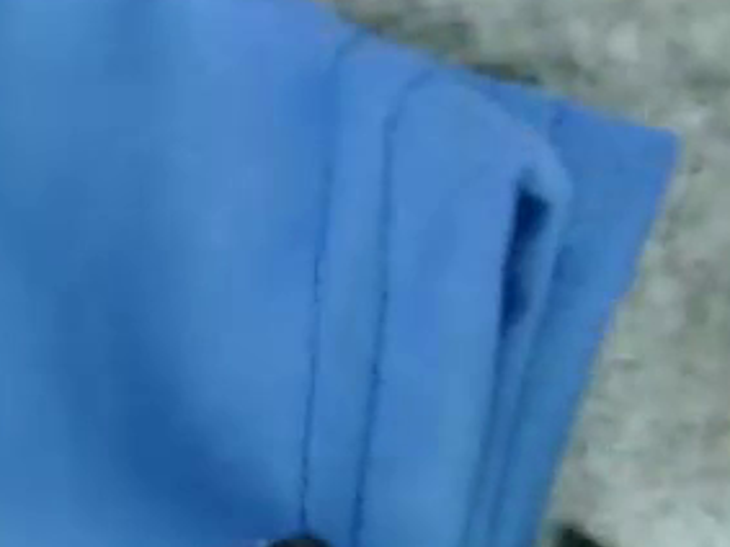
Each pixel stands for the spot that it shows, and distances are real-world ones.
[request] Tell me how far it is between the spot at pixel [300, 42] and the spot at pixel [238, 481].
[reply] 5.1 cm
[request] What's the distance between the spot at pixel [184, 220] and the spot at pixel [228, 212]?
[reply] 0.5 cm
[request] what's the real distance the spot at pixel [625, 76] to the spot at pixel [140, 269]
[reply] 5.4 cm
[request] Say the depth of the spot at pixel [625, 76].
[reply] 11.5 cm
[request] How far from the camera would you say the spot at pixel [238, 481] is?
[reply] 13.4 cm
